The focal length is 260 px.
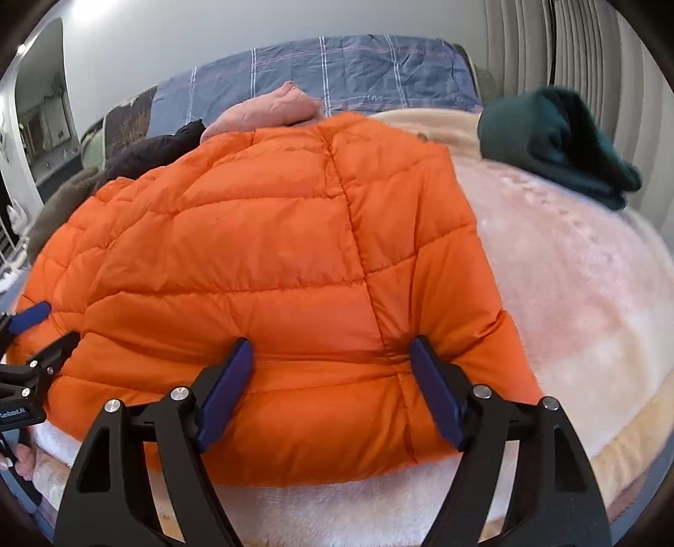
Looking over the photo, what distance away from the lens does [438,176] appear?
0.442 feet

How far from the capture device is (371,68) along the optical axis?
82.5 cm

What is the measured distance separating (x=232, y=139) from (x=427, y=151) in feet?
0.520

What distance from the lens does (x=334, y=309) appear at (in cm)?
11.3

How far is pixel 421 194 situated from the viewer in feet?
0.419

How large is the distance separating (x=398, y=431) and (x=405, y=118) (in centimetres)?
69.2

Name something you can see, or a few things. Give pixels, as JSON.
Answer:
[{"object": "pale fleece blanket", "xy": [569, 274]}]

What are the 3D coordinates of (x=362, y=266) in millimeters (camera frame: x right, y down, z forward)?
(13, -3, 120)

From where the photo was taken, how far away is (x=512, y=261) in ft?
0.477

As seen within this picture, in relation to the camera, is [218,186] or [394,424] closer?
[394,424]

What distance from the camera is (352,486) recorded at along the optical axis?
81mm

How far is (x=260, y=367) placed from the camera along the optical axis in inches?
4.25

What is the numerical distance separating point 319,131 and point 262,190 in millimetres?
104

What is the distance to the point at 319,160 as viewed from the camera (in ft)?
0.516

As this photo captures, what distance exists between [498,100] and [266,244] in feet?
1.509

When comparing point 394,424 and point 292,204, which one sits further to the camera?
point 292,204

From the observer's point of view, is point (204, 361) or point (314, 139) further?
point (314, 139)

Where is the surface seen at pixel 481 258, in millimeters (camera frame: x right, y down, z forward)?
(66, -6, 102)
